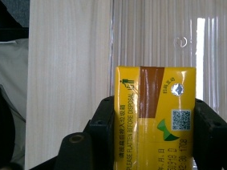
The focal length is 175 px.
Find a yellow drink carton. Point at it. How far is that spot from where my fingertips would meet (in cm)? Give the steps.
Where the fingertips would meet: pixel (147, 106), depth: about 11.2 cm
Yellow drink carton: pixel (155, 128), depth: about 7.2 cm
Ahead = object depth - fingertip depth = 7.2 - 11.2 = -4.0 cm
Right of the fingertips: about 0.0 cm
Down from the fingertips: about 0.7 cm
Total distance = sqrt(ahead^2 + right^2 + down^2) = sqrt((-4.0)^2 + 0.0^2 + 0.7^2) = 4.1 cm
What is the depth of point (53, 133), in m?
0.210
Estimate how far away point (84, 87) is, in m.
0.215
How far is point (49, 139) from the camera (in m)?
0.209
